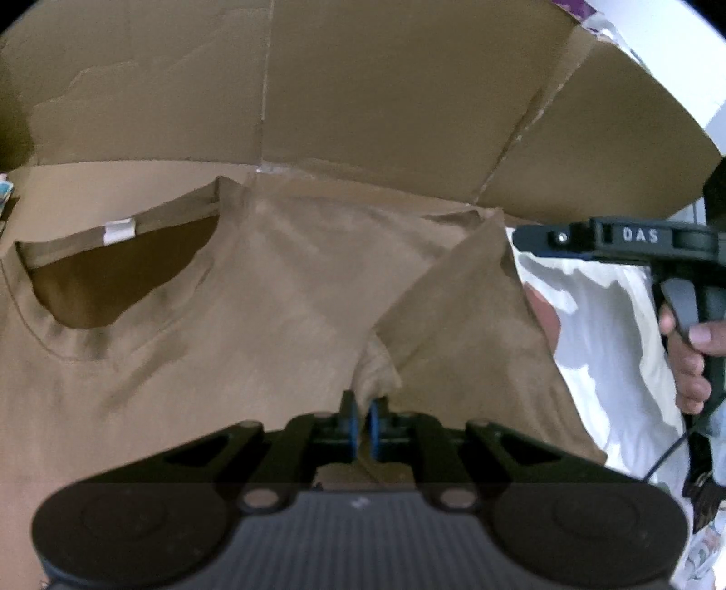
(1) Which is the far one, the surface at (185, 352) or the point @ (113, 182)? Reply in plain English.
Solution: Between the point @ (113, 182) and the surface at (185, 352), the one that lies farther from the camera is the point @ (113, 182).
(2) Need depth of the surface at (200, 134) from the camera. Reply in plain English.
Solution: The surface at (200, 134) sits 21.2 cm from the camera.
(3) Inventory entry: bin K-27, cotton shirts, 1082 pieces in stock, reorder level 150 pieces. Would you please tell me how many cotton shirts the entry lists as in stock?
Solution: The entry lists 1082 pieces in stock.
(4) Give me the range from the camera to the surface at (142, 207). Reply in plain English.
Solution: The surface at (142, 207) has a depth from the camera of 22.3 cm.
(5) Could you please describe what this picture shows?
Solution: A black gripper is pinching a fold of a tan garment that lies in front of brown cardboard, while a hand at the right holds a black device marked "DAS" near some white fabric.
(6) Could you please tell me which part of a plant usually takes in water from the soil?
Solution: The roots usually take in water from the soil.
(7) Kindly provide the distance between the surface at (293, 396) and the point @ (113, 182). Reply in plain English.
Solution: Taking depth into account, the surface at (293, 396) and the point @ (113, 182) are 23.0 cm apart.
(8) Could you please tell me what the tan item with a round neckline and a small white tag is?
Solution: It is a tan garment that looks like a shirt.
